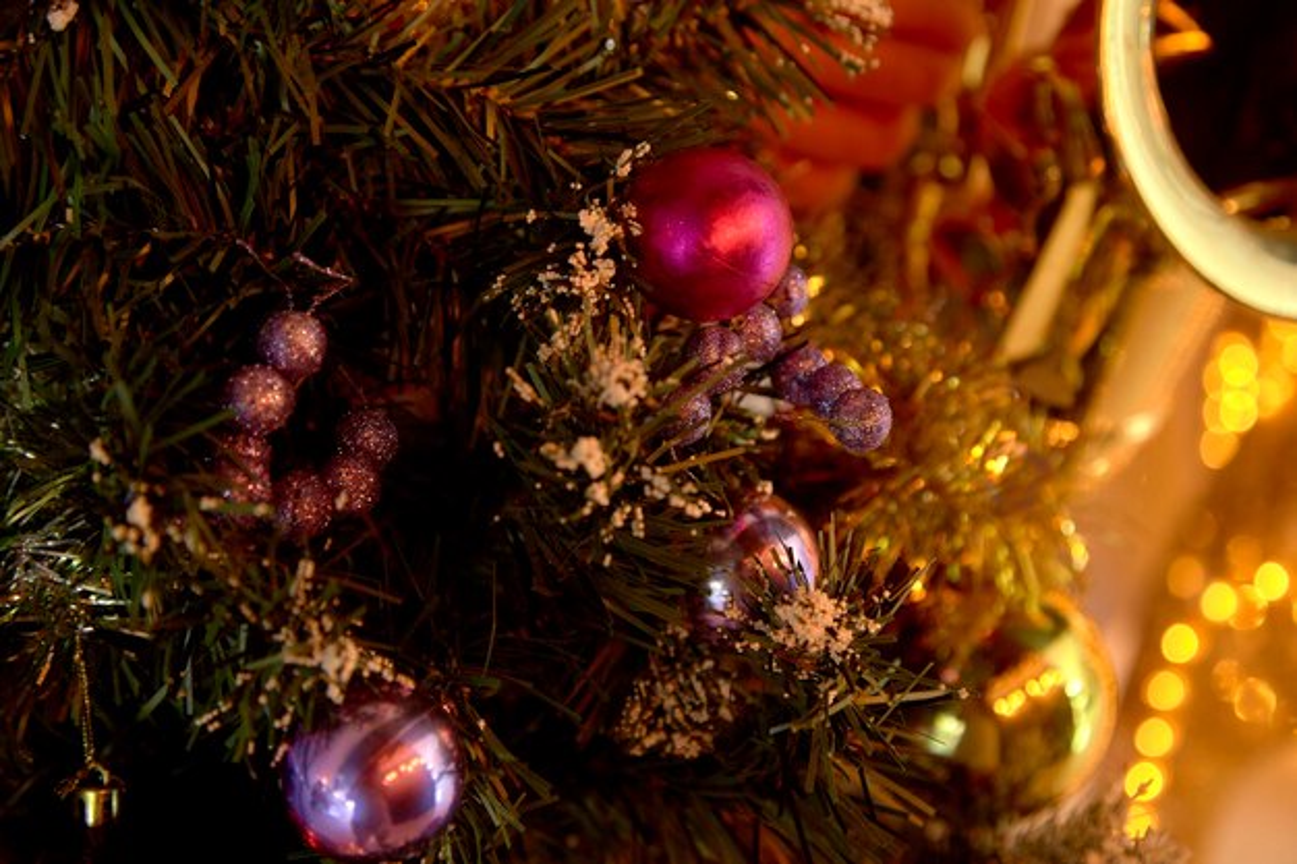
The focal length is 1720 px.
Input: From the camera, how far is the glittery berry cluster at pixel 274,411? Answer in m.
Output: 0.483 meters
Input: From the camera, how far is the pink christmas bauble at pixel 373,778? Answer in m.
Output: 0.490 meters
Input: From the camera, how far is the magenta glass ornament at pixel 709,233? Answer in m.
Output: 0.505 meters
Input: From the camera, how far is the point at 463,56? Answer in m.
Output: 0.531 meters
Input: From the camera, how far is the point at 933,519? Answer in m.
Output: 0.618 meters
